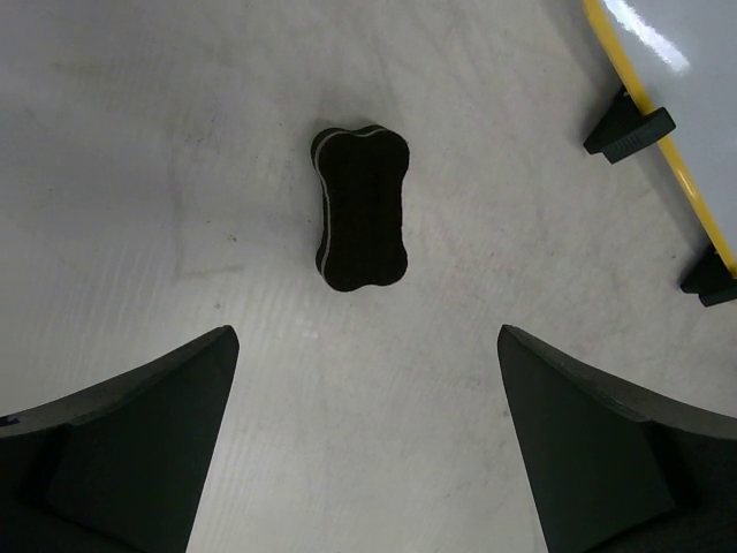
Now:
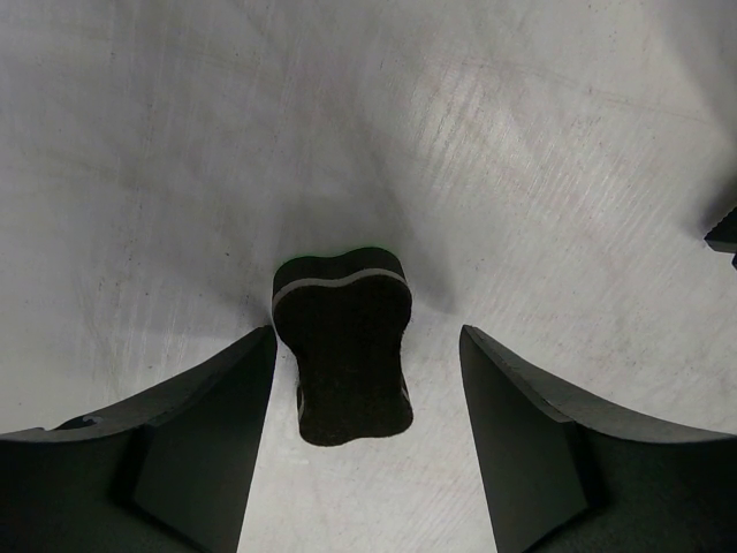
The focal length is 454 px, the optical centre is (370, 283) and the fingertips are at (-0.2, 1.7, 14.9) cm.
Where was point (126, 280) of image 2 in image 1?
[205, 138]
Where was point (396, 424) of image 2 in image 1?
[396, 272]
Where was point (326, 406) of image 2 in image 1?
[346, 245]
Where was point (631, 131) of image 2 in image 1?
[531, 65]
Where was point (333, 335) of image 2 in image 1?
[359, 177]
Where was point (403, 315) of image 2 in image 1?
[404, 163]
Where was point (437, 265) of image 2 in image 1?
[418, 149]
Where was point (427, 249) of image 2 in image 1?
[413, 135]
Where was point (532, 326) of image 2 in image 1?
[482, 210]
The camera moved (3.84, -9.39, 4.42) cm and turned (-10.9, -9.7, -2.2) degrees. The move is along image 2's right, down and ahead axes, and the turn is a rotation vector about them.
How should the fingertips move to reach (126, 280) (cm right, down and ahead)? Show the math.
In image 1: (205, 138)
Lens distortion: small
With the camera's turn undone = (205, 138) rotated by (10.9, 9.7, 2.2) degrees = (285, 40)
Shift in y = 40 - 280 = -240 px
Pixels from centre = 40 - 283 = -243 px
Depth = (focal length · move down - pixels from centre · move ahead) / shift = (454 · (-9.39) - (-243) · 4.42) / (-240) = (-4263.06 - (-1074.06)) / (-240) = -3189 / (-240) = 13.3 cm
Right of the camera ≈ -7.3 cm
Down from the camera ≈ -0.1 cm
From the fingertips = (right, down, depth) - fingertips = (-7.3, -0.1, 13.3) - (-0.2, 1.7, 14.9) = (-7.1, -1.8, -1.6) cm
Between the fingers? no
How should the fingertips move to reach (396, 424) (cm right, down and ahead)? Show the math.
In image 1: (396, 272)
Lens distortion: small
With the camera's turn undone = (396, 272) rotated by (10.9, 9.7, 2.2) degrees = (479, 185)
Shift in y = 185 - 424 = -239 px
Pixels from centre = 185 - 283 = -98 px
Depth = (focal length · move down - pixels from centre · move ahead) / shift = (454 · (-9.39) - (-98) · 4.42) / (-239) = (-4263.06 - (-433.16)) / (-239) = -3829.9 / (-239) = 16.0 cm
Right of the camera = (x - centre x) · depth / focal length = (396 - 370) · 16.0 / 454 = 0.9 cm
Down from the camera = (y - centre y) · depth / focal length = (424 - 283) · 16.0 / 454 = 5.0 cm
From the fingertips = (right, down, depth) - fingertips = (0.9, 5.0, 16.0) - (-0.2, 1.7, 14.9) = (1.1, 3.3, 1.1) cm
Between the fingers? no
